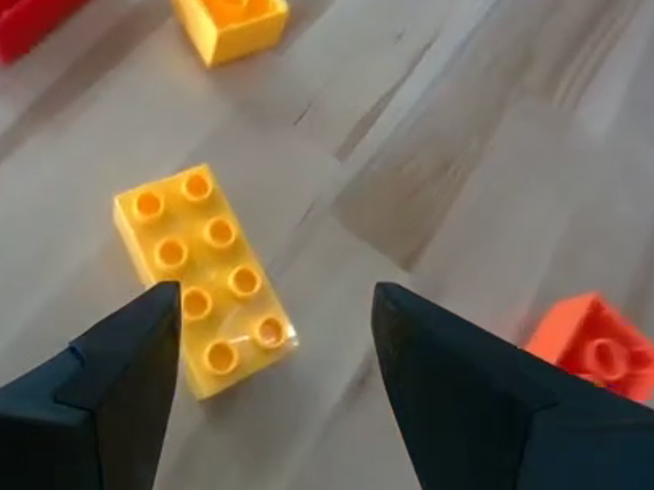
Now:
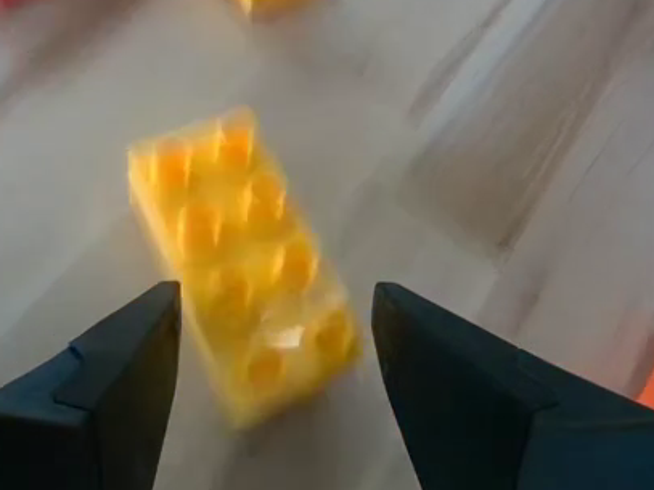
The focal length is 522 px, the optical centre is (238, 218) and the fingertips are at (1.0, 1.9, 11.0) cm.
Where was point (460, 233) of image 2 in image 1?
[377, 251]
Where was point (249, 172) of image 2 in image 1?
[210, 211]
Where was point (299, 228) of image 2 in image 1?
[248, 253]
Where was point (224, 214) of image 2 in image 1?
[190, 243]
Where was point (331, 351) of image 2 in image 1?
[272, 344]
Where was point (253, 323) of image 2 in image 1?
[210, 325]
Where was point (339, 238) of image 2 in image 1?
[281, 256]
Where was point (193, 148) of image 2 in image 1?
[166, 193]
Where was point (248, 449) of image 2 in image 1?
[208, 420]
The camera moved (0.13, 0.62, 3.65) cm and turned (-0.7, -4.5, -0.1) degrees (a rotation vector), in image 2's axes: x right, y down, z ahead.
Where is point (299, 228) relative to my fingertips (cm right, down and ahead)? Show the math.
Same point in image 1: (248, 253)
Lens distortion: small
Without the rotation = (248, 253) rotated by (0.7, 4.5, 0.1) degrees = (289, 247)
Parallax in y = 247 − 228 = 19 px
Pixels from centre = 247 − 218 = 29 px
Depth = (focal length × move down − pixels from centre × move ahead) / parallax = (522 × 0.62 − 29 × 3.65) / 19 = (323.64 − 105.85) / 19 = 217.79 / 19 = 11.5 cm
Right of the camera = (x − centre x) × depth / focal length = (299 − 238) × 11.5 / 522 = 1.3 cm
Down from the camera = (y − centre y) × depth / focal length = (228 − 218) × 11.5 / 522 = 0.2 cm
Offset = (right, down, depth) − fingertips = (1.3, 0.2, 11.5) − (1.0, 1.9, 11.0) = (0.3, -1.7, 0.5) cm
Would closing now pinch that exact spot? maybe
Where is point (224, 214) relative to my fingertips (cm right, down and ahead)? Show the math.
Same point in image 1: (190, 243)
Lens distortion: small
Without the rotation = (190, 243) rotated by (0.7, 4.5, 0.1) degrees = (231, 236)
Parallax in y = 236 − 214 = 22 px
Pixels from centre = 236 − 218 = 18 px
Depth = (focal length × move down − pixels from centre × move ahead) / parallax = (522 × 0.62 − 18 × 3.65) / 22 = (323.64 − 65.7) / 22 = 257.94 / 22 = 11.7 cm
Right of the camera = (x − centre x) × depth / focal length = (224 − 238) × 11.7 / 522 = -0.3 cm
Down from the camera = (y − centre y) × depth / focal length = (214 − 218) × 11.7 / 522 = -0.1 cm
Offset = (right, down, depth) − fingertips = (-0.3, -0.1, 11.7) − (1.0, 1.9, 11.0) = (-1.3, -2.0, 0.7) cm
Would closing now pinch that exact spot? maybe
